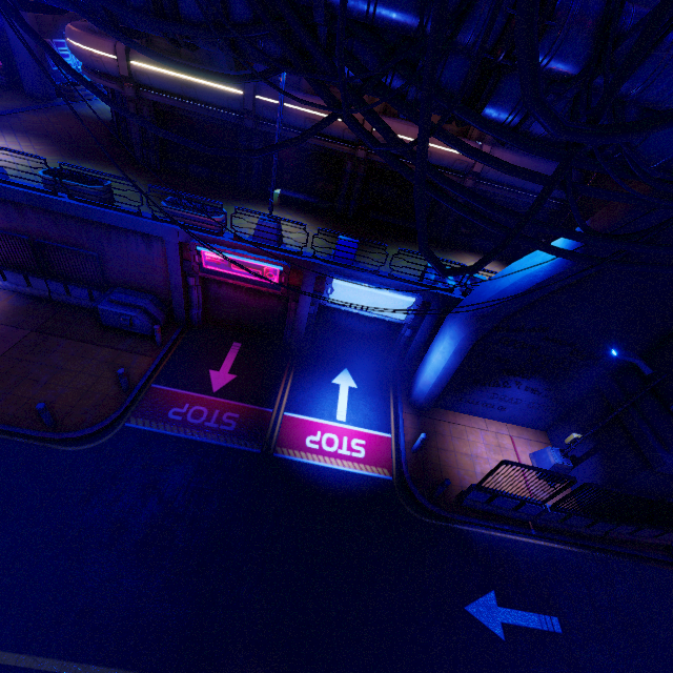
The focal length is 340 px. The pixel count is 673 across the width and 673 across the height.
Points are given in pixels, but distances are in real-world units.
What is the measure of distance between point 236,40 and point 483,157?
14.7 ft

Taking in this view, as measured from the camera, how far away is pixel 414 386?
571 inches

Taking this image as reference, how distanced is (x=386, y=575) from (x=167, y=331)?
1240cm

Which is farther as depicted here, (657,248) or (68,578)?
(68,578)

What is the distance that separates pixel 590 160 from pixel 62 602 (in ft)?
46.9

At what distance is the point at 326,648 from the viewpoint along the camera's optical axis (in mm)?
8367

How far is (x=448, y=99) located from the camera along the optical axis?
5.22m

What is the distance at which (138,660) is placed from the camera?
7535 millimetres

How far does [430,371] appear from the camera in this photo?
1334 cm

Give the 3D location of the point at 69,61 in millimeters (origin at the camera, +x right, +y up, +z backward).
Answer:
(-17478, 18029, -22062)

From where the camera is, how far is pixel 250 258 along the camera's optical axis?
12383mm

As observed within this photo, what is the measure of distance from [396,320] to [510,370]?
15.6ft

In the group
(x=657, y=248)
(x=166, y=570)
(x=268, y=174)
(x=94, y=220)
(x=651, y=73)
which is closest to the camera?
(x=651, y=73)

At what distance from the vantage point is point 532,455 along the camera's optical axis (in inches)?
544

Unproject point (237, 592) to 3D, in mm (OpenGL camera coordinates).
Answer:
(-2598, -6694, -8797)

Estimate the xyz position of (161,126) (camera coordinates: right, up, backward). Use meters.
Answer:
(-8.28, 9.92, -15.91)

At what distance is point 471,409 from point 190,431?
11.4 meters

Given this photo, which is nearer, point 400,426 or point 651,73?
point 651,73

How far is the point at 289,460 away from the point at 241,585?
148 inches

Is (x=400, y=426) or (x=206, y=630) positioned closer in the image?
(x=206, y=630)

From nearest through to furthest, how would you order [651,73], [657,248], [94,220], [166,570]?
[651,73], [657,248], [166,570], [94,220]

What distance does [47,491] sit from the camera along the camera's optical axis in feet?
31.3

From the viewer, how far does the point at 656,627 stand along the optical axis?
34.0ft
